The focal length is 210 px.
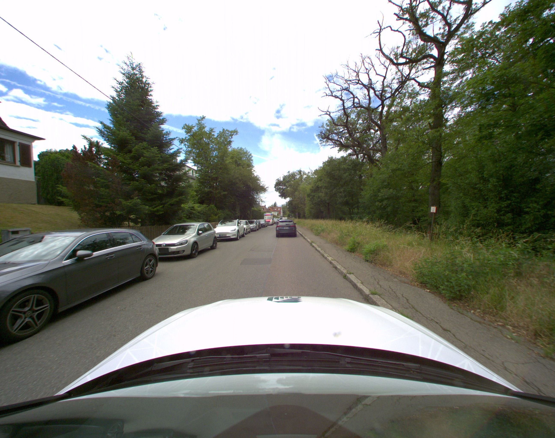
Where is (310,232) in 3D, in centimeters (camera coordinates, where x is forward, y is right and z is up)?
(2062, 287, -142)

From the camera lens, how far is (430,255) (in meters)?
4.05

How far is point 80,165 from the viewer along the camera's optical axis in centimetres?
963

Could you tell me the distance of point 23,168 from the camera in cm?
1331

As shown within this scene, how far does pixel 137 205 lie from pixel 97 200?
6.62 feet

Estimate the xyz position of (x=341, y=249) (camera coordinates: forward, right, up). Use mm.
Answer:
(9111, 2654, -1394)

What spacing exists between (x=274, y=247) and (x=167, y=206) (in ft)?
21.7

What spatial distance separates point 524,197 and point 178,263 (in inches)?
520

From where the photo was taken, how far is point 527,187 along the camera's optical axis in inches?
289

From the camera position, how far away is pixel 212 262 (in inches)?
291

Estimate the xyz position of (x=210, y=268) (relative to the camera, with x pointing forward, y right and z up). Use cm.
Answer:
(651, -223, -158)

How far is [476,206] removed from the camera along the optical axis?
7815 millimetres

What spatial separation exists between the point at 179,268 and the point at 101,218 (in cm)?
615

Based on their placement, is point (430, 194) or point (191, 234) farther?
point (430, 194)

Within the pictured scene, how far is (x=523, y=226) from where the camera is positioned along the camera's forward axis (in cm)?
677

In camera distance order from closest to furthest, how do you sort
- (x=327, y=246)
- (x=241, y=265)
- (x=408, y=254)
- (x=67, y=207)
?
(x=408, y=254), (x=241, y=265), (x=327, y=246), (x=67, y=207)

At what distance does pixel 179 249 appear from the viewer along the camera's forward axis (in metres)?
7.73

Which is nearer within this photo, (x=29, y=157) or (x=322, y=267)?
(x=322, y=267)

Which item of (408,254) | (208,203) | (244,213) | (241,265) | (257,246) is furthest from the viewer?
(244,213)

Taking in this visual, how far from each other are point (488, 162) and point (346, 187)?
13.3 m

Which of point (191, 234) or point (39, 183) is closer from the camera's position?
point (191, 234)

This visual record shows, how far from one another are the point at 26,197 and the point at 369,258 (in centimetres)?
2057

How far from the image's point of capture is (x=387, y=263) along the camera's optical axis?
5.93 m
